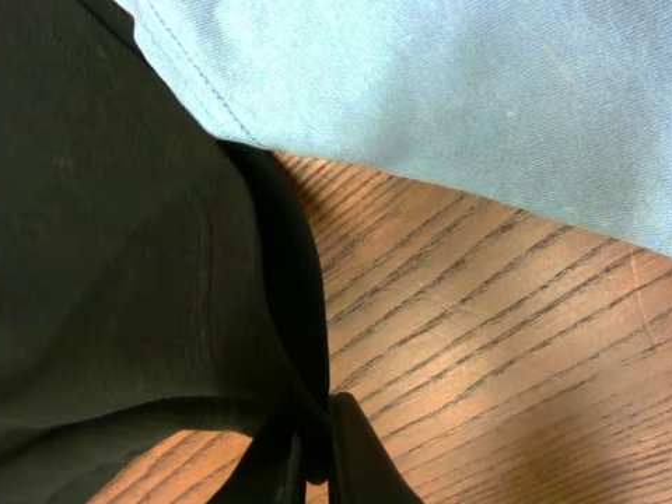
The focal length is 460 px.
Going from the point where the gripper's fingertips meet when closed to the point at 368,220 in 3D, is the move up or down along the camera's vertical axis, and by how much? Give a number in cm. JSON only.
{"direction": "up", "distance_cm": 4.5}

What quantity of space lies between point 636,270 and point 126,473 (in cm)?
22.6

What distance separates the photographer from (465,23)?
11.6cm

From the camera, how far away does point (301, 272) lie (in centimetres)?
14.5

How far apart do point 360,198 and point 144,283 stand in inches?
3.24

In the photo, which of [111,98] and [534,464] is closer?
[111,98]

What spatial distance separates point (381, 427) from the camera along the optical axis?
0.178 meters

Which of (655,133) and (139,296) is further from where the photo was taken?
(139,296)

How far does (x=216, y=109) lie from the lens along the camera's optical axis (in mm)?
127

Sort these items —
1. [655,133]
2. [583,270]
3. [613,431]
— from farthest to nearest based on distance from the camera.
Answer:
[613,431]
[583,270]
[655,133]

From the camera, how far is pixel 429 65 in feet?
0.394

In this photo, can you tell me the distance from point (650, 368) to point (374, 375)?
3.56 inches

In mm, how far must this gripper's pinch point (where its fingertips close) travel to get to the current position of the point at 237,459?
122

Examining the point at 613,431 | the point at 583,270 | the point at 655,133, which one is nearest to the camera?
the point at 655,133

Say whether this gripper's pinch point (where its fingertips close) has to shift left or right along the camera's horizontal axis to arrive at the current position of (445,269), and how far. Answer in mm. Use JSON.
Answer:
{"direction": "right", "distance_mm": 40}

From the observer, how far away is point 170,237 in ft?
0.500

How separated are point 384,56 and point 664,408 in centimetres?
14.7

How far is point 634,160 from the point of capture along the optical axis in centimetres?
12.4

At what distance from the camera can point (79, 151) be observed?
145 millimetres

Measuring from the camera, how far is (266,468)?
6.1 cm

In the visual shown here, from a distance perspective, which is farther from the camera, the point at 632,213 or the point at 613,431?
the point at 613,431

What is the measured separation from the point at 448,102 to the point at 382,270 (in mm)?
57

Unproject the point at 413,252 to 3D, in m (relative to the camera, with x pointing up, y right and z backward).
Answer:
(0.000, 0.025, -0.149)

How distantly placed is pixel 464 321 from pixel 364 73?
0.283 feet

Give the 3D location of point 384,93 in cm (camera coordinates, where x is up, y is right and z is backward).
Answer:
(4.3, 1.3, -12.3)

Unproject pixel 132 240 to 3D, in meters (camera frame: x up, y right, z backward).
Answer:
(0.004, -0.071, -0.154)

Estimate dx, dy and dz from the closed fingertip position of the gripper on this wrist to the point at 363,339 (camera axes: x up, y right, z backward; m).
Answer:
(0.003, 0.014, -0.069)
